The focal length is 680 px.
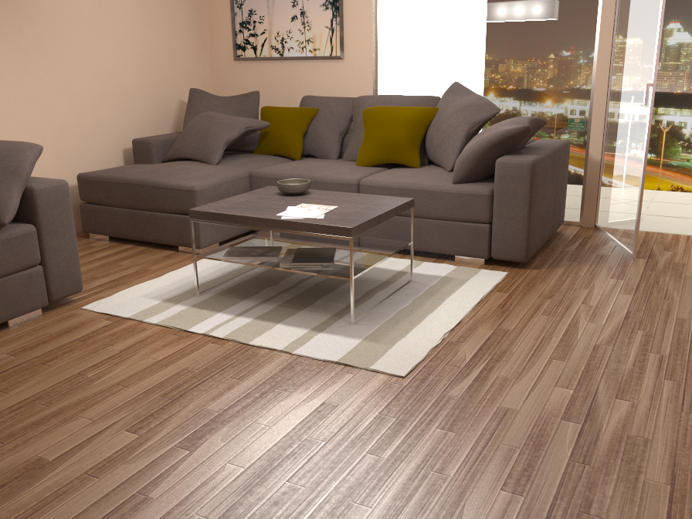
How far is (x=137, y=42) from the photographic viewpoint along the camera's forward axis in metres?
6.32

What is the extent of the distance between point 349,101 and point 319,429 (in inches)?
159

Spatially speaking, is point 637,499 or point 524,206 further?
point 524,206

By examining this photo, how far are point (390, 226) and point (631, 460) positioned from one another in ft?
9.42

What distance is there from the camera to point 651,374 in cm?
315

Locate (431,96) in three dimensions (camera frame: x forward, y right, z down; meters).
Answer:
(5.84, 0.73, -1.38)

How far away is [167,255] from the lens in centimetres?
522

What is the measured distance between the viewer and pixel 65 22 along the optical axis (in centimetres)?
561

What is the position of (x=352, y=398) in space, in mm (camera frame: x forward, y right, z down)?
(2982, 29, 606)

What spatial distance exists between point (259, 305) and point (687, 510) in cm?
256

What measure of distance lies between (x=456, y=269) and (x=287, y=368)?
6.03 feet

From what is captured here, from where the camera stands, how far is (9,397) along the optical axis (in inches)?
120

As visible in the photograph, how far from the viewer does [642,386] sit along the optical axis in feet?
9.96

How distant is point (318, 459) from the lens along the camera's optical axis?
253cm

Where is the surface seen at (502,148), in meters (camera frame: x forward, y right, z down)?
(4.70, 1.07, -0.76)

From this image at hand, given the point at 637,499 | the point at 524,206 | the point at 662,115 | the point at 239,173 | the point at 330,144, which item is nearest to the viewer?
the point at 637,499

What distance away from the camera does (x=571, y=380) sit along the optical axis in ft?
10.2

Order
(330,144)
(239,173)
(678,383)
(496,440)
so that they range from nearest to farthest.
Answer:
1. (496,440)
2. (678,383)
3. (239,173)
4. (330,144)

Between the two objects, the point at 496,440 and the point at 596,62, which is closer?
the point at 496,440

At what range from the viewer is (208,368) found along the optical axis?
10.8ft

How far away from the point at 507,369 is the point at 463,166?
1.94 meters

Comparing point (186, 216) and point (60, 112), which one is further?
point (60, 112)

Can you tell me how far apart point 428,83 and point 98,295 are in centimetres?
349
